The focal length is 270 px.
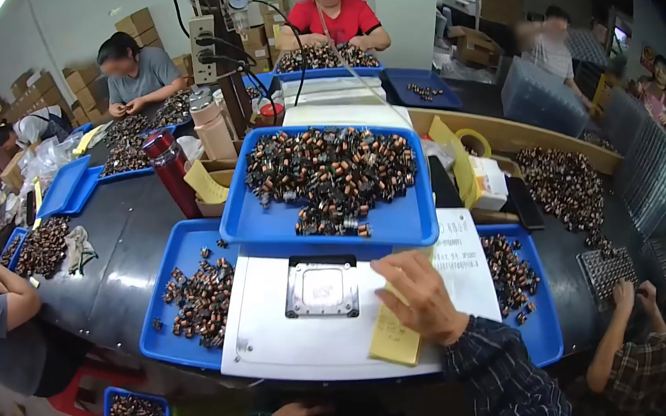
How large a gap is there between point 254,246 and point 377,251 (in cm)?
18.3

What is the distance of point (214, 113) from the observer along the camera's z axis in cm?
55.3

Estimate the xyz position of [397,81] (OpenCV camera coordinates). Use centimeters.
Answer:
(27.5, -52.6, 102.9)

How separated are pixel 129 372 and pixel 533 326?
153.8 centimetres

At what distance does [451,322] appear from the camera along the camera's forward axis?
0.270m

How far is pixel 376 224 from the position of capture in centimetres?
41.4

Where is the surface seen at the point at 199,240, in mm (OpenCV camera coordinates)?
(-307, 72, 572)

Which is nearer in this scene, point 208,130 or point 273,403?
point 273,403

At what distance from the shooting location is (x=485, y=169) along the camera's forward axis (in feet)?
1.858

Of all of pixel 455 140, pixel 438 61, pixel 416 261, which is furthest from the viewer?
pixel 438 61

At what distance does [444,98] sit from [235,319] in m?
1.068

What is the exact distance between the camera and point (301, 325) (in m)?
0.326

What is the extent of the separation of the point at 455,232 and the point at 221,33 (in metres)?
0.616

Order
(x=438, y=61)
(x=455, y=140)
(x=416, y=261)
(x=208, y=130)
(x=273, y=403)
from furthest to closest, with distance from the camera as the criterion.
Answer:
(x=438, y=61) → (x=455, y=140) → (x=208, y=130) → (x=273, y=403) → (x=416, y=261)

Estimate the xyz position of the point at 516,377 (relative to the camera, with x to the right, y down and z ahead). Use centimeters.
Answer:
(22.5, 18.6, 21.8)

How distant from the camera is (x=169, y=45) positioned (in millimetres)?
2871

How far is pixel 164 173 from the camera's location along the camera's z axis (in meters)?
0.499

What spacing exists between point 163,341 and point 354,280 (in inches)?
15.46

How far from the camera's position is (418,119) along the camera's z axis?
28.62 inches

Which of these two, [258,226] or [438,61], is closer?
[258,226]

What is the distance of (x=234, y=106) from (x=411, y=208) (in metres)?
0.505

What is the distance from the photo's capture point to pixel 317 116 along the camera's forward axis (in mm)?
602

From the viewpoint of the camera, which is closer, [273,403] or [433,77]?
[273,403]
